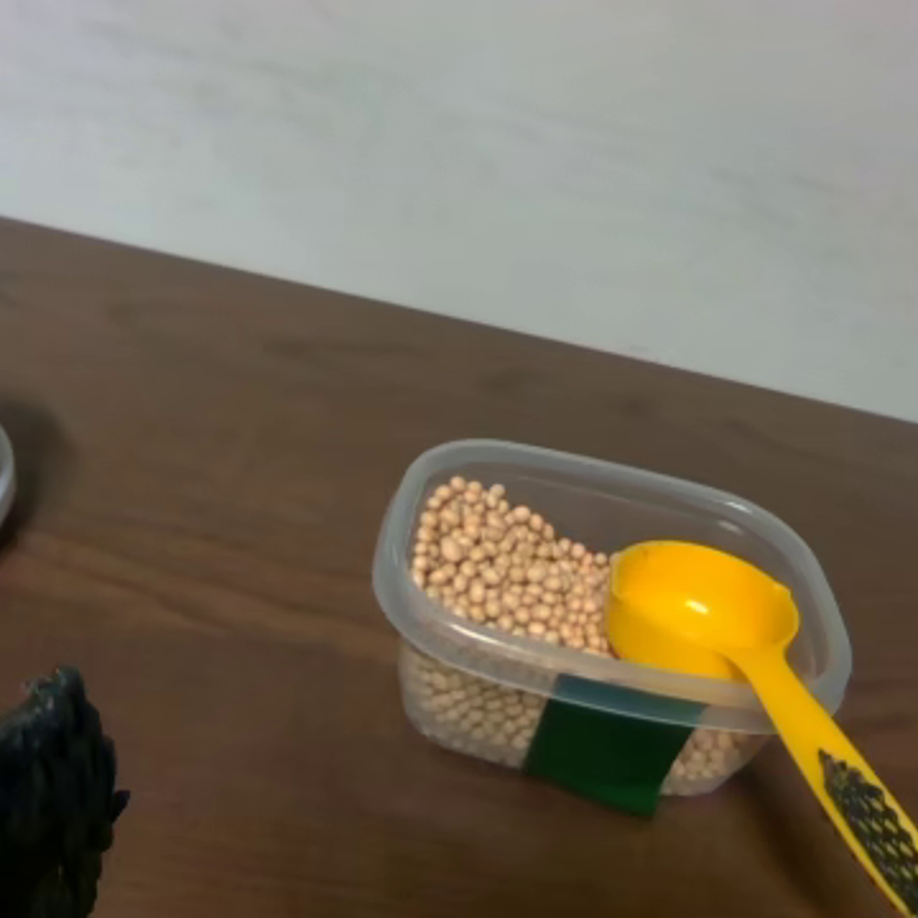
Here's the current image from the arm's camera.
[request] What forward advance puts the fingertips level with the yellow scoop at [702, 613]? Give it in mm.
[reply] 167 mm
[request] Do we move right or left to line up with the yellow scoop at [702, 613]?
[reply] right
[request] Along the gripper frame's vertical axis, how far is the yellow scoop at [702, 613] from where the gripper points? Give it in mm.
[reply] 98 mm down
